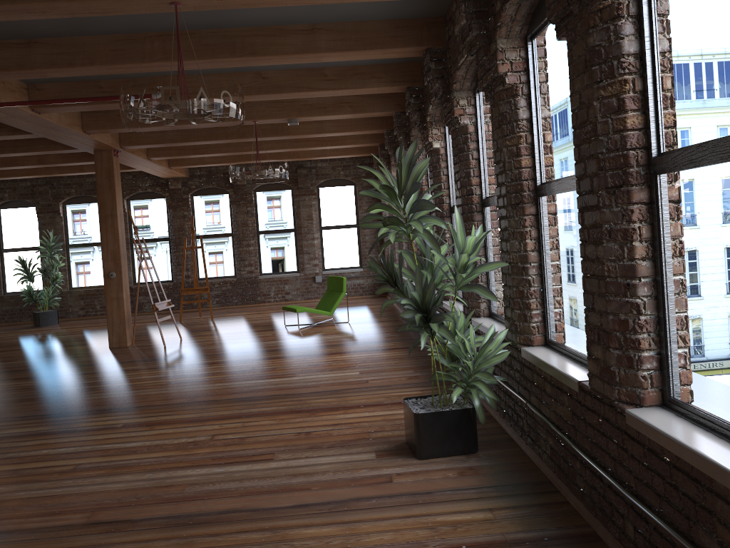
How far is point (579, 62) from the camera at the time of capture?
288cm

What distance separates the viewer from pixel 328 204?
15.0 m

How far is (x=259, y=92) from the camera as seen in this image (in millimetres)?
7027

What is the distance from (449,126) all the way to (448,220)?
1356 mm

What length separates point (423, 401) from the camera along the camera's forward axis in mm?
4490

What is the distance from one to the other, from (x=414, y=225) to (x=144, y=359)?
5.95 metres

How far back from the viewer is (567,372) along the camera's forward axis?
336 cm

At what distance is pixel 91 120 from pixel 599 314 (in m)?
7.49

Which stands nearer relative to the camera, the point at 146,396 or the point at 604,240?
the point at 604,240

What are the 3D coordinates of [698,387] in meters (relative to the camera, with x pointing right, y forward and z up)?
(1.27, 2.41, -0.55)

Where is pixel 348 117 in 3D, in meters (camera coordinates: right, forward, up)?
(-0.23, 8.74, 1.76)

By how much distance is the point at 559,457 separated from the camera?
3.54 m

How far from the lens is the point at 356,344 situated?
28.2 feet

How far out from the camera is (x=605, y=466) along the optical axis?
116 inches

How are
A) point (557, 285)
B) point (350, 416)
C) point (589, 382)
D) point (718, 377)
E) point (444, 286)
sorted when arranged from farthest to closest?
point (350, 416)
point (444, 286)
point (557, 285)
point (589, 382)
point (718, 377)

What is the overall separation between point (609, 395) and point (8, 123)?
23.8 ft

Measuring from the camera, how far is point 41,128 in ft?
25.5

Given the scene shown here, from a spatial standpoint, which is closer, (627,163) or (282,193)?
(627,163)

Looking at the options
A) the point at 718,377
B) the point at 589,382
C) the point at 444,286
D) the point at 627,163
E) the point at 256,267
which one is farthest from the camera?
the point at 256,267

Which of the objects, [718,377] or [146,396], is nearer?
[718,377]

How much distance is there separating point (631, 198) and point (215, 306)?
42.8 ft

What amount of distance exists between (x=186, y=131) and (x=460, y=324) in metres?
2.43

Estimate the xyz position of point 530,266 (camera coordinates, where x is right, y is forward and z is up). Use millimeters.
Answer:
(1078, 4109, -141)
